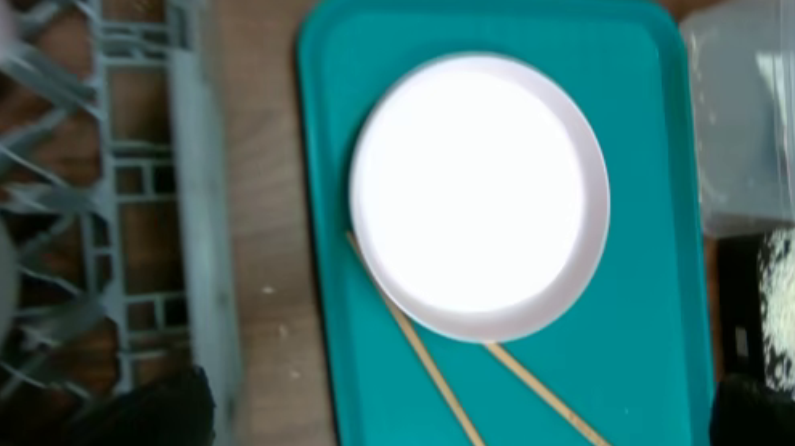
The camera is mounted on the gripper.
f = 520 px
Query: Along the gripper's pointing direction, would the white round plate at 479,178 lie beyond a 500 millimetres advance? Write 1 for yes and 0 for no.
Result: 0
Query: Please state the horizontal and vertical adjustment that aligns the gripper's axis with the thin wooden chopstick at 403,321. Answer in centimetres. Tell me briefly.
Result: Move 3.9 centimetres left and 14.3 centimetres down.
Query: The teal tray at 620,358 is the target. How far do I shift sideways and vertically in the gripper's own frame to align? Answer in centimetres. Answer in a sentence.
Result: It's 12.4 centimetres right and 21.4 centimetres down in the gripper's frame.
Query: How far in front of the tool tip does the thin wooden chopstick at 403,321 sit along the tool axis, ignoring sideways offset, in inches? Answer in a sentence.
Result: In the pointing direction, the distance still to close between the jaws and the thin wooden chopstick at 403,321 is 8.0 inches.
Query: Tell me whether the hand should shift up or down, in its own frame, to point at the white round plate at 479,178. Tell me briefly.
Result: Go down.
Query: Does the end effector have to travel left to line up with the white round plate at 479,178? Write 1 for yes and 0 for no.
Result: 0
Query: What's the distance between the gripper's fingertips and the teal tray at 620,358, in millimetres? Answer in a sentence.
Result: The separation between the fingertips and the teal tray at 620,358 measures 350 millimetres.
